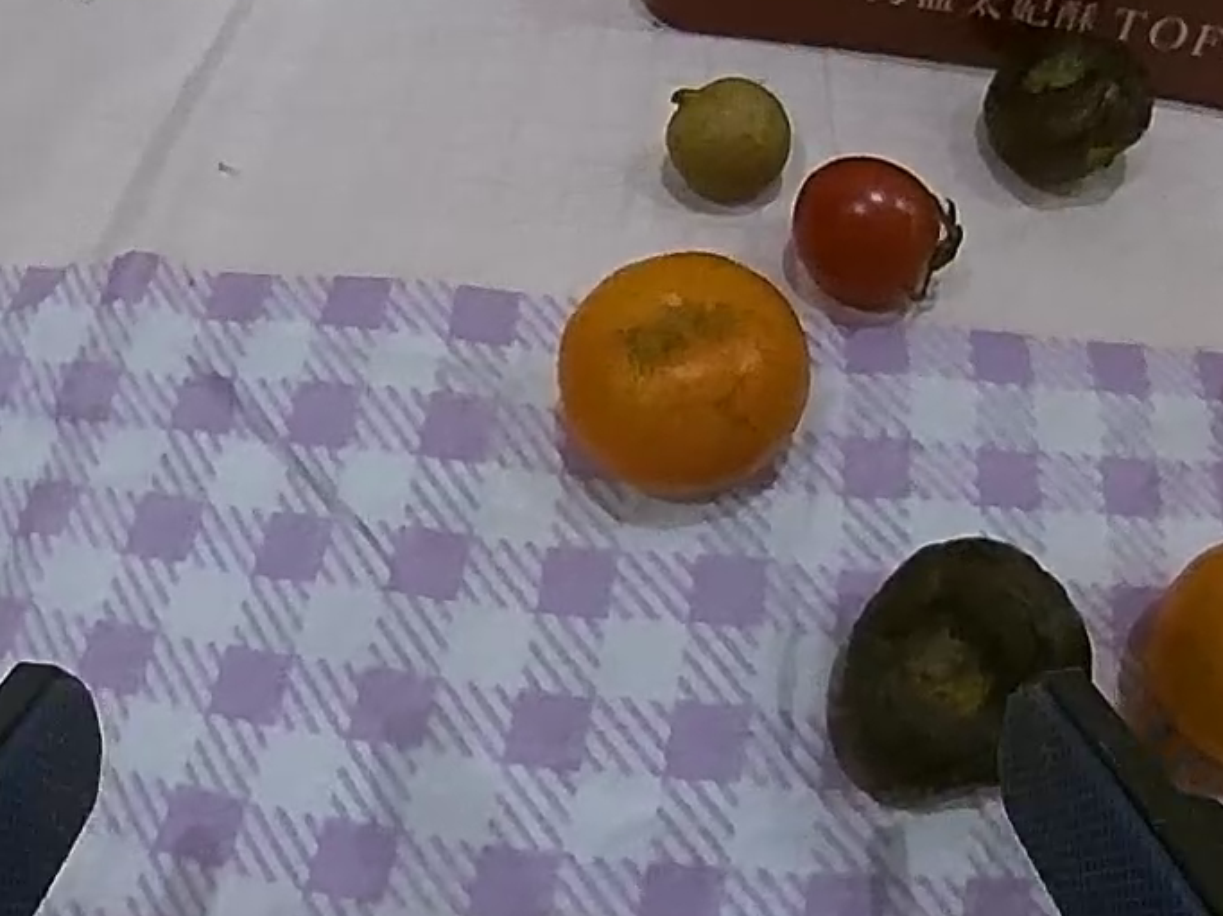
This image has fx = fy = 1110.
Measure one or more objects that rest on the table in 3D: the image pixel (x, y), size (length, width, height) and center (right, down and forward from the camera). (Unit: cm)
- red cherry tomato: [868, 233], [3.2, 2.0, 2.4], [5.1, -4.0, 20.9] cm

